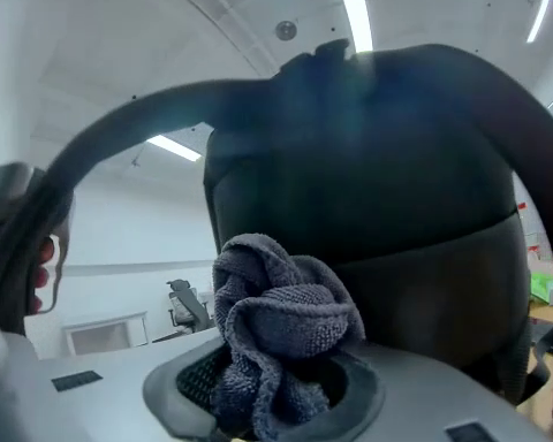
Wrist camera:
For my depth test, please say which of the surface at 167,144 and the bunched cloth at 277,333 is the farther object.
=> surface at 167,144
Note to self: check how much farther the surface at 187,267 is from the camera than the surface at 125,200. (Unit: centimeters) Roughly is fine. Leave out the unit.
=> 85
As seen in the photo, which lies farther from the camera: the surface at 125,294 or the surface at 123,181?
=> surface at 123,181
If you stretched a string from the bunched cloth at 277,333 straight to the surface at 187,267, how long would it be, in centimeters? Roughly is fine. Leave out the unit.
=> 393
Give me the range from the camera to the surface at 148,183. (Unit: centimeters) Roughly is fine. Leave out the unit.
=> 302
